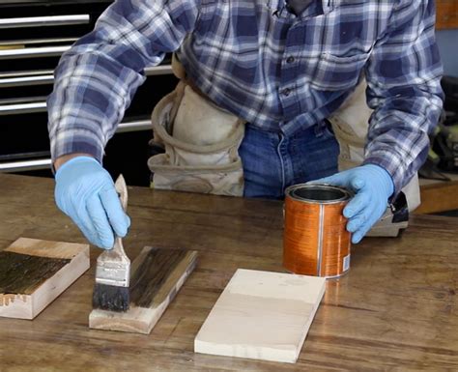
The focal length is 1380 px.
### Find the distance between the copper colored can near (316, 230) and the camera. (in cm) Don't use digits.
two hundred thirteen centimetres

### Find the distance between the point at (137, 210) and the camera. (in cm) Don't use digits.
two hundred forty-nine centimetres

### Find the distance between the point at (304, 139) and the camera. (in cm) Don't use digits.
two hundred sixty-four centimetres

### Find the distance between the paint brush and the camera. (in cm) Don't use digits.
two hundred two centimetres

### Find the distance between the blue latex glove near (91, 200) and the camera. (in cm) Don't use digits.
two hundred nine centimetres

